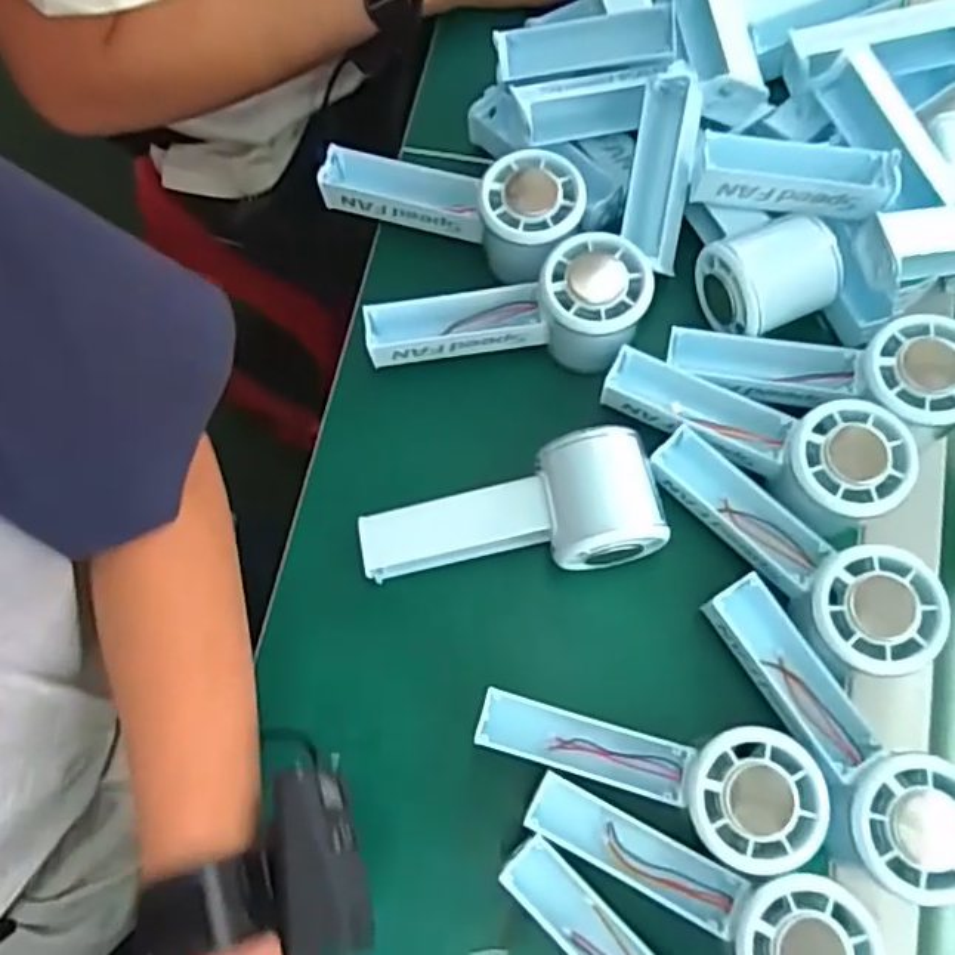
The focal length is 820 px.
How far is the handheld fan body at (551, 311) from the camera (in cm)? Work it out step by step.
Endpoints: (372, 366), (654, 272)
Actual size ≈ 16.3 cm
Size in pixels = √((654 - 372)² + (366 - 272)²) = 297 px
Depth = focal length × actual size / size in pixels = 820 × 16.3 / 297 = 45.0 cm
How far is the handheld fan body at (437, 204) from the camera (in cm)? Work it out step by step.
Endpoints: (320, 191), (588, 196)
Actual size ≈ 15.1 cm
Size in pixels = √((588 - 320)² + (196 - 191)²) = 268 px
Depth = focal length × actual size / size in pixels = 820 × 15.1 / 268 = 46.2 cm
